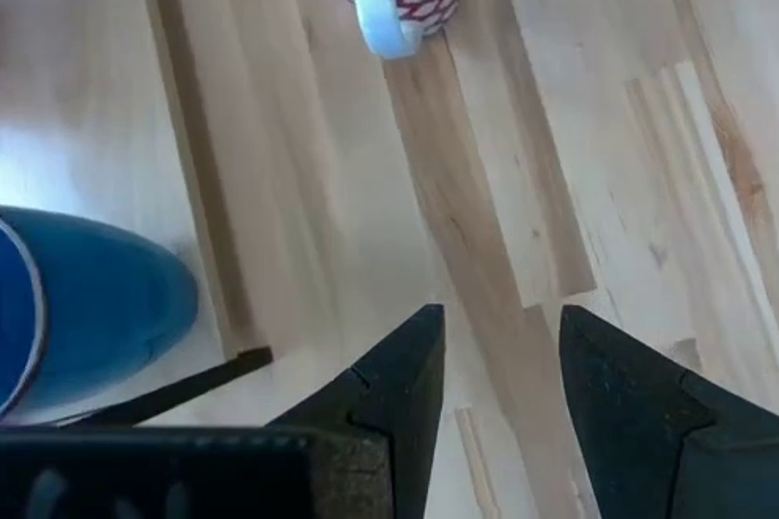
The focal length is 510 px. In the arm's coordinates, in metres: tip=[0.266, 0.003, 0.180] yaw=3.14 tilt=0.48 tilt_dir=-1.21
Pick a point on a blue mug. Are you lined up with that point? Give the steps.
Blue mug: at (76, 296)
Where the gripper would land: (541, 303)
Gap right in the image ≈ -0.168 m
Gap up in the image ≈ 0.008 m
Image right, in the arm's axes = (cos(yaw), sin(yaw)) = (cos(3.14), sin(3.14)) = (-1.000, 0.002)
Image up, in the arm's axes = (-sin(yaw), cos(yaw)) = (-0.002, -1.000)
Move = gap right × image right + gap up × image up = -0.168 × (-1.000, 0.002) + 0.008 × (-0.002, -1.000) = (0.168, -0.008) m
Target = tip + move = (0.266, 0.003) + (0.168, -0.008) = (0.434, -0.005) m
Length of the move = √(0.168² + (-0.008)²) = 0.168 m
Lined up (within 0.02 m)? 0.168 ≥ 0.02, so no
